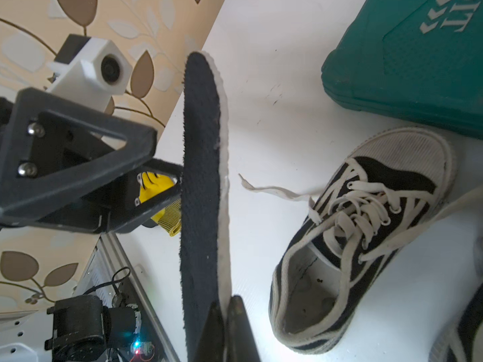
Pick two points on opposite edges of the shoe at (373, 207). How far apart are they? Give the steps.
Real span ≈ 22.9 cm
Edges: (276, 337), (431, 131)
Span in the image = √((431 − 276)² + (337 − 131)²) = 258 px
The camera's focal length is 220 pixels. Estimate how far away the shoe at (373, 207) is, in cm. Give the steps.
Depth = focal length × real span / span in the image = 220 × 22.9 / 258 = 19.5 cm
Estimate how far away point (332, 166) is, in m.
0.287
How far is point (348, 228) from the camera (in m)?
0.189
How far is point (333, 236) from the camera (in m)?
0.196
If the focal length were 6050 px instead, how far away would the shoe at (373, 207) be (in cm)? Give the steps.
Depth = focal length × real span / span in the image = 6050 × 22.9 / 258 = 537.0 cm
